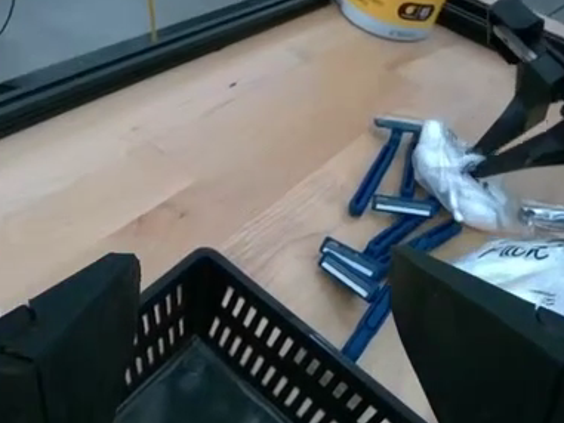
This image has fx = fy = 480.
<question>Q: how far are the fingertips from the black tray @ (236, 374) in cm? Answer in JSON.</question>
<answer>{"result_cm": 14.5}</answer>
